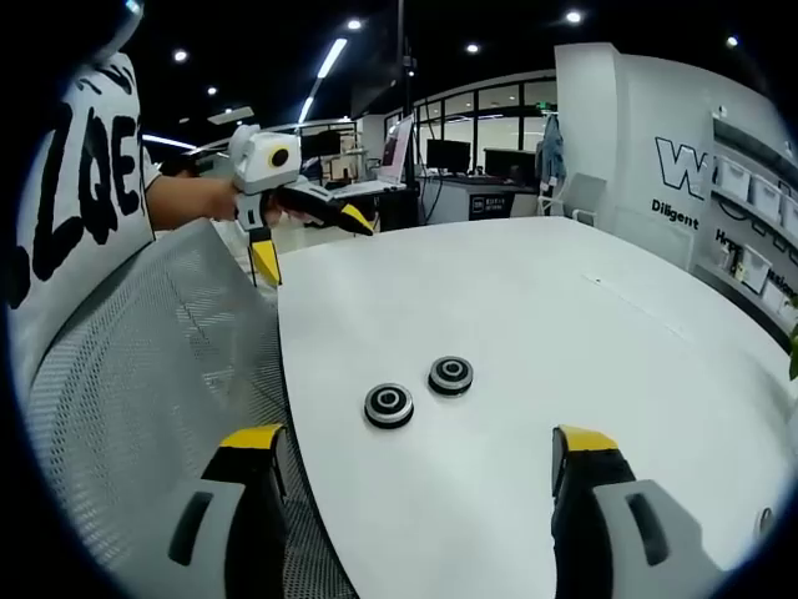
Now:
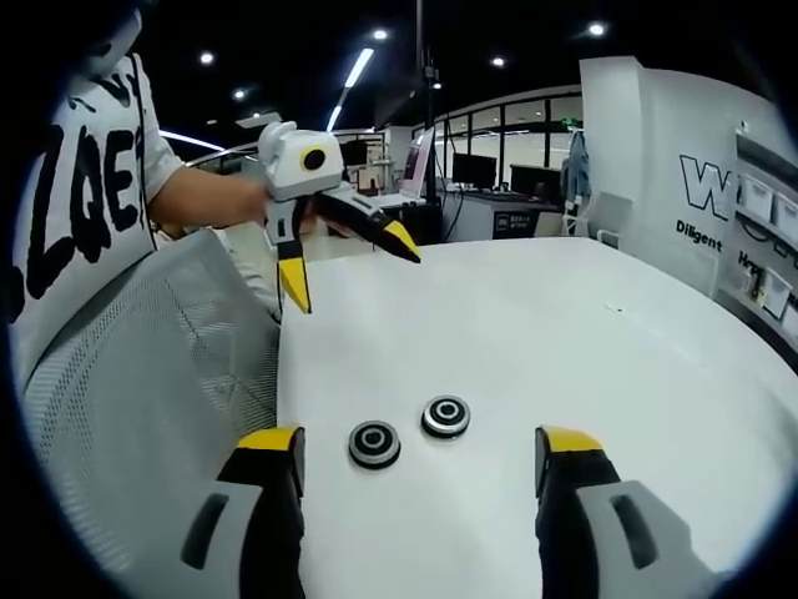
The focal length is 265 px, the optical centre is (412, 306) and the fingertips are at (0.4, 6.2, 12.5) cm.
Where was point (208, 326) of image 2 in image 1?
[210, 315]
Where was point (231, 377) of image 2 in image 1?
[233, 367]
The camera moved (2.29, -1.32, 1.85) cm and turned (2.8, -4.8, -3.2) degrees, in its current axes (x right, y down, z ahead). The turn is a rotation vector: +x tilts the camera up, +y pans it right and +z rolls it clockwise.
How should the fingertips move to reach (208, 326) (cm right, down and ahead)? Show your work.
Match in image 1: (210, 315)
Lens distortion: too large to triangulate
Estimated depth ~ 23.2 cm
Right of the camera ~ -22.9 cm
Down from the camera ~ 2.3 cm
Offset = (right, down, depth) - fingertips = (-22.9, 2.3, 23.2) - (0.4, 6.2, 12.5) = (-23.3, -3.9, 10.7) cm
Between the fingers? no
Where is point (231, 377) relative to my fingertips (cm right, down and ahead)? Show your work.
Match in image 1: (233, 367)
Lens distortion: too large to triangulate
Estimated depth ~ 23.3 cm
Right of the camera ~ -19.9 cm
Down from the camera ~ 7.8 cm
Offset = (right, down, depth) - fingertips = (-19.9, 7.8, 23.3) - (0.4, 6.2, 12.5) = (-20.3, 1.6, 10.8) cm
Between the fingers? no
